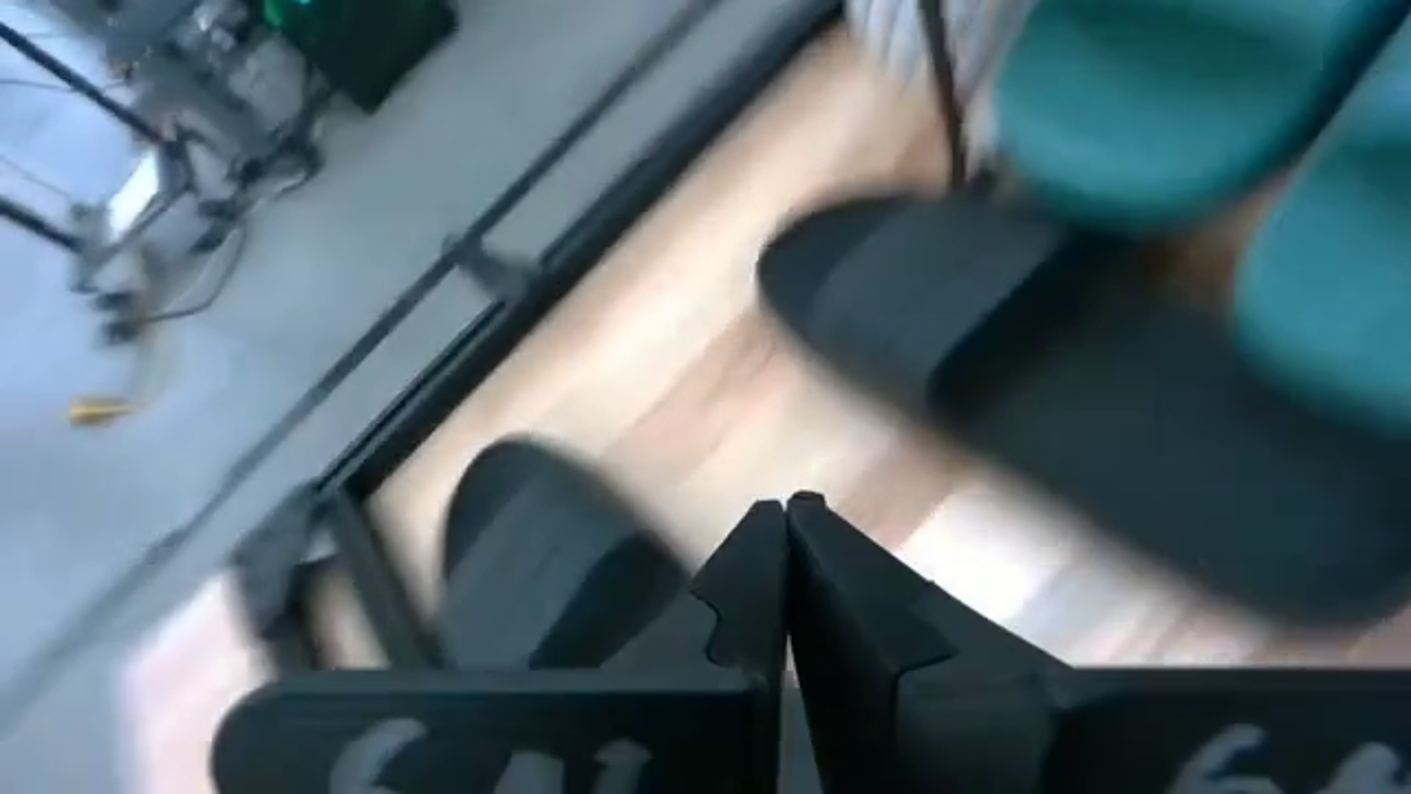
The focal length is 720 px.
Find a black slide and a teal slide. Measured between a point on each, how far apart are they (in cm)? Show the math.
Black slide: pixel (973, 309), depth ≈ 22.4 cm
Teal slide: pixel (1162, 98), depth ≈ 22.4 cm
Difference across the image ≈ 9.1 cm
Depth difference = 22.4 - 22.4 = 0.0 cm
Distance = √(difference across the image² + depth difference²) = √(9.1² + 0.0²) = 9.1 cm
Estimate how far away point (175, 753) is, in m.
0.359
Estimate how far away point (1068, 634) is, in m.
0.231
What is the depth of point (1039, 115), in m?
0.234
